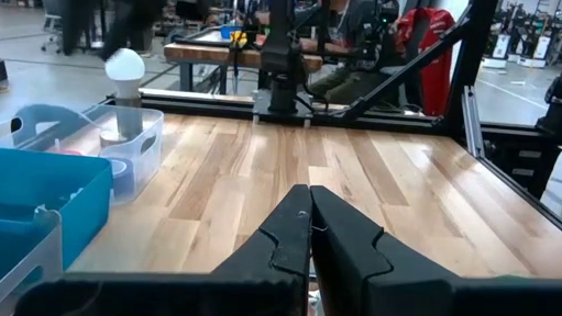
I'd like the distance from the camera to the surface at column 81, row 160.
~387 mm
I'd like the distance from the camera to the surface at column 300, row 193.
~98 mm
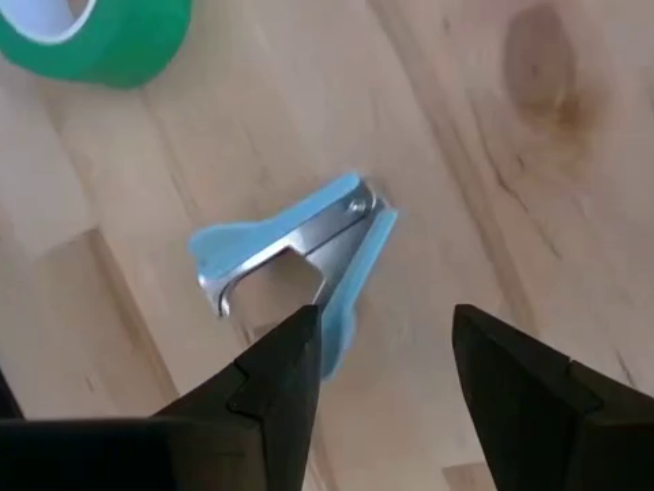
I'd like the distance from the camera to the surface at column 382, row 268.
~134 mm
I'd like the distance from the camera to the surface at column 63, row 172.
~174 mm
